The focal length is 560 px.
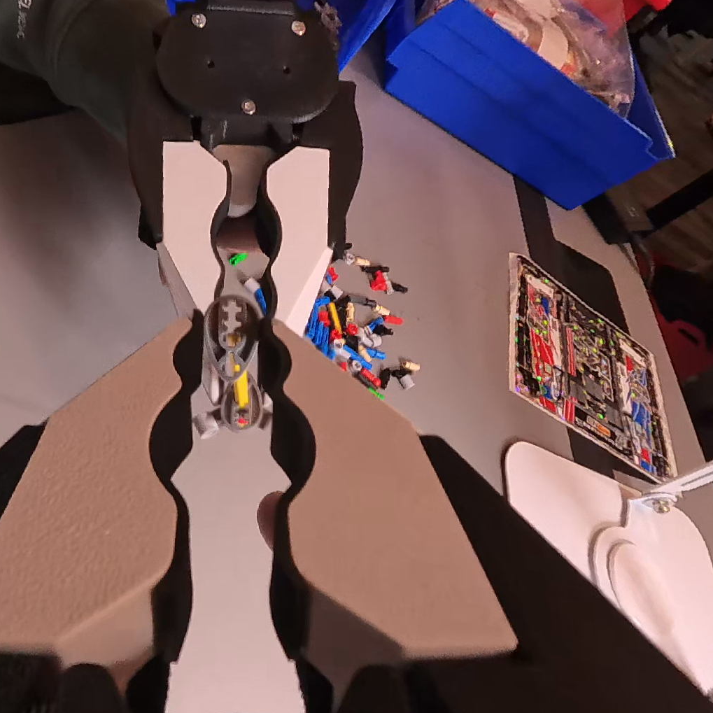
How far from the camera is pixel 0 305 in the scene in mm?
241

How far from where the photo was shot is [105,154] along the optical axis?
32.4 cm

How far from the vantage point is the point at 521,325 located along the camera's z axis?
0.527m

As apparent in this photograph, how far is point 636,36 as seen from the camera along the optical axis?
3.864 meters

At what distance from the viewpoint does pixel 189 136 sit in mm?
213

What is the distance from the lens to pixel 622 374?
0.596 meters

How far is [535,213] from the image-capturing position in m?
0.651

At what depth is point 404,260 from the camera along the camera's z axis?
46.5 cm

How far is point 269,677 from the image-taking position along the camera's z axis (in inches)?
9.80
